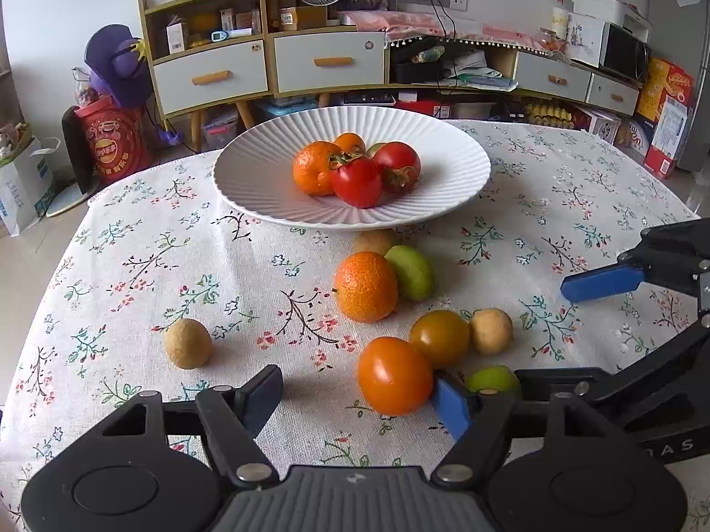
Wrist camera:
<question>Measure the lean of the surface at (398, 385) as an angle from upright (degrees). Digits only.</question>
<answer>59</answer>
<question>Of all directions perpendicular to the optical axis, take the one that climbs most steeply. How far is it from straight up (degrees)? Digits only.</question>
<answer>44</answer>
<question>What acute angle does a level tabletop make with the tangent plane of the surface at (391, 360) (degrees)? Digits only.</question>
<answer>9</answer>
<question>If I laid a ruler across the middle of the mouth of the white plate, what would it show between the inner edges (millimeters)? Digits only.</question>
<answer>194</answer>
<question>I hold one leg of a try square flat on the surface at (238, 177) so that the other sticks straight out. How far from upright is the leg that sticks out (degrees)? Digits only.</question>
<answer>30</answer>
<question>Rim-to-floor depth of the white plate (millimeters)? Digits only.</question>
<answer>33</answer>
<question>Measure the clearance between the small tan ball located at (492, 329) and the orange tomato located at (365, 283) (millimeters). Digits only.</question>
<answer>39</answer>
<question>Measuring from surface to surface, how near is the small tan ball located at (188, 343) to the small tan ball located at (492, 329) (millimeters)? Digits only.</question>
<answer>132</answer>
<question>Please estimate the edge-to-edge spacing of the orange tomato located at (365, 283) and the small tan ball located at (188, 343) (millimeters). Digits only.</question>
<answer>68</answer>
